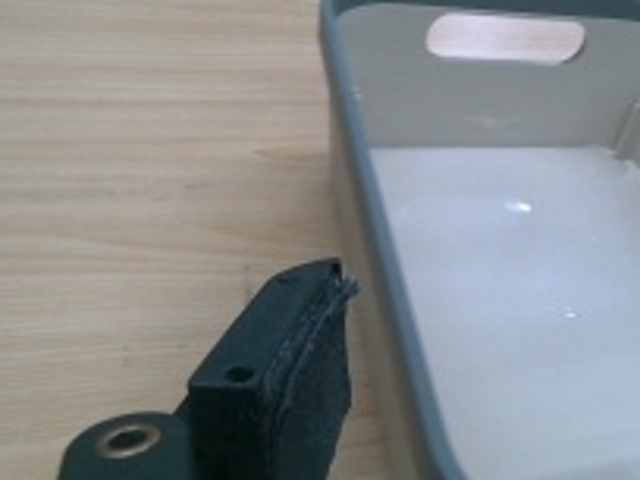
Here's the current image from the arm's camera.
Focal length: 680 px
From the lens, the surface at (x=174, y=472) is about 6.4 centimeters away.
The surface at (x=174, y=472) and the surface at (x=550, y=67) sit about 32.5 centimeters from each other.
In terms of distance to the camera, between the surface at (x=318, y=249) and the surface at (x=142, y=83) the larger belongs to the surface at (x=142, y=83).
Between the surface at (x=83, y=17) and the surface at (x=550, y=249), the one lying at greater depth is the surface at (x=83, y=17).
